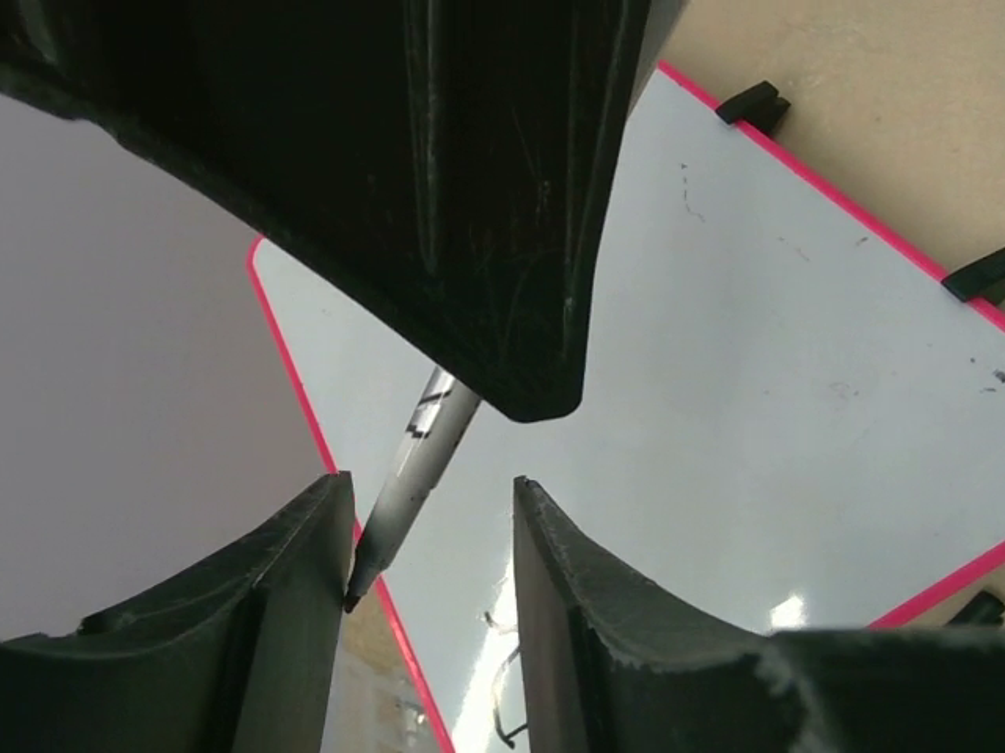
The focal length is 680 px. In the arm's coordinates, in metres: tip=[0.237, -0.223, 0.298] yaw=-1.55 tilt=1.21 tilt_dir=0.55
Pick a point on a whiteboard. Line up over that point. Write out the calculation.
Whiteboard: pixel (831, 440)
Spot straight below the gripper: (844, 474)
Gap right in the picture: about -0.007 m
Gap up in the picture: about 0.014 m
Picture right, in the arm's axes = (cos(yaw), sin(yaw)) = (cos(-1.55), sin(-1.55)) = (0.021, -1.000)
Picture up, in the arm's axes = (-sin(yaw), cos(yaw)) = (1.000, 0.021)
Move = gap right * picture right + gap up * picture up = -0.007 * (0.021, -1.000) + 0.014 * (1.000, 0.021) = (0.014, 0.007) m
Target = tip + move = (0.237, -0.223) + (0.014, 0.007) = (0.251, -0.216) m
Length of the move = sqrt(0.014^2 + 0.007^2) = 0.016 m
Lined up before the move (within 0.02 m)? 0.016 < 0.02, so yes
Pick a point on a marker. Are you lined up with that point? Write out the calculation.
Marker: pixel (448, 403)
Spot straight below the gripper: (844, 474)
Gap right in the picture: about 0.029 m, ignoring height (the point only appears left of the landing spot because of the viewpoint)
Gap up in the picture: about 0.017 m
Picture right, in the arm's axes = (cos(yaw), sin(yaw)) = (cos(-1.55), sin(-1.55)) = (0.021, -1.000)
Picture up, in the arm's axes = (-sin(yaw), cos(yaw)) = (1.000, 0.021)
Move = gap right * picture right + gap up * picture up = 0.029 * (0.021, -1.000) + 0.017 * (1.000, 0.021) = (0.018, -0.029) m
Target = tip + move = (0.237, -0.223) + (0.018, -0.029) = (0.255, -0.252) m
Length of the move = sqrt(0.018^2 + (-0.029)^2) = 0.034 m
Lined up (within 0.02 m)? 0.034 >= 0.02, so no
